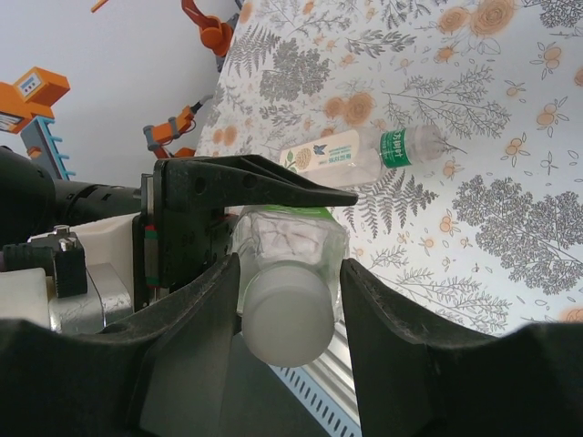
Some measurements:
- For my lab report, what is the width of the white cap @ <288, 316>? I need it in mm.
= 31
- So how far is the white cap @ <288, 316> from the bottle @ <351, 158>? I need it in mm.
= 302
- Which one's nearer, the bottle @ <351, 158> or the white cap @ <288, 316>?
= white cap
